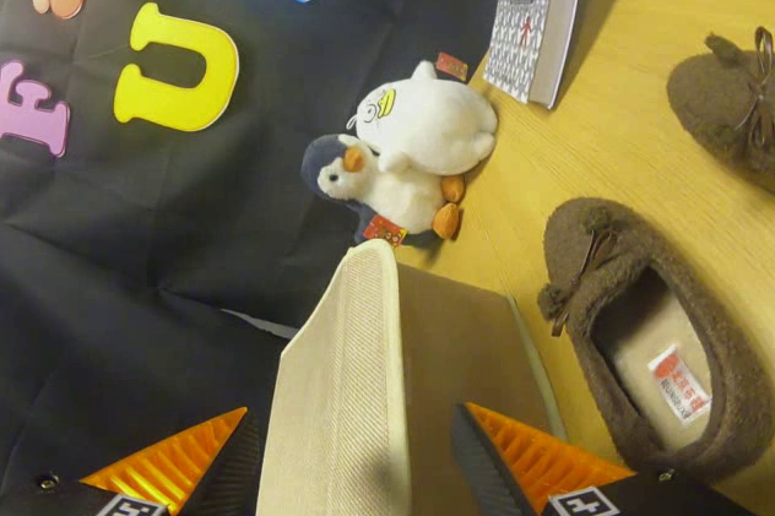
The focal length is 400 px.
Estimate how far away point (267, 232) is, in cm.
100.1
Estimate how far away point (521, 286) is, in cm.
38.2
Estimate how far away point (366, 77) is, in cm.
75.9
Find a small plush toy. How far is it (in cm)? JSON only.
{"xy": [400, 201], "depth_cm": 53.1}
